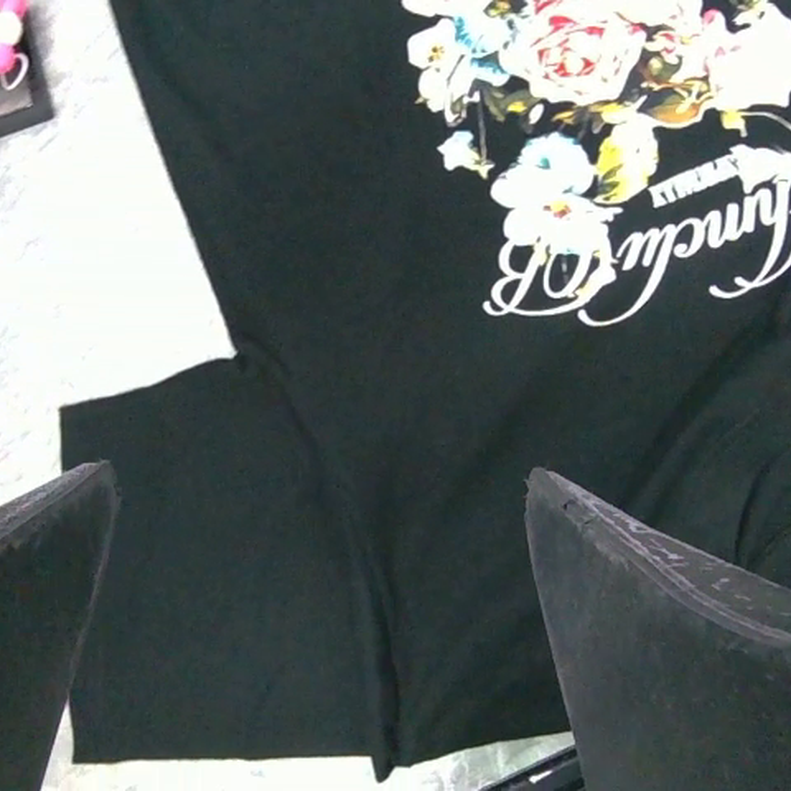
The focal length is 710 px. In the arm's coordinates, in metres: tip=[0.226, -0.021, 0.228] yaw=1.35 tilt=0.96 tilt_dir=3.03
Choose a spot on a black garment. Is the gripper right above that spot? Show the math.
Black garment: at (317, 627)
Going straight down, the gripper lands at: (398, 462)
Error right in the image ≈ -0.041 m
Error up in the image ≈ -0.085 m
Image right, in the arm's axes = (cos(yaw), sin(yaw)) = (cos(1.35), sin(1.35)) = (0.219, 0.976)
Image up, in the arm's axes = (-sin(yaw), cos(yaw)) = (-0.976, 0.219)
Move = error right * image right + error up * image up = -0.041 * (0.219, 0.976) + (-0.085) * (-0.976, 0.219) = (0.074, -0.059) m
Target = tip + move = (0.226, -0.021) + (0.074, -0.059) = (0.300, -0.080) m
Length of the move = sqrt(0.074^2 + (-0.059)^2) = 0.095 m
Lined up (within 0.02 m)? 0.095 >= 0.02, so no
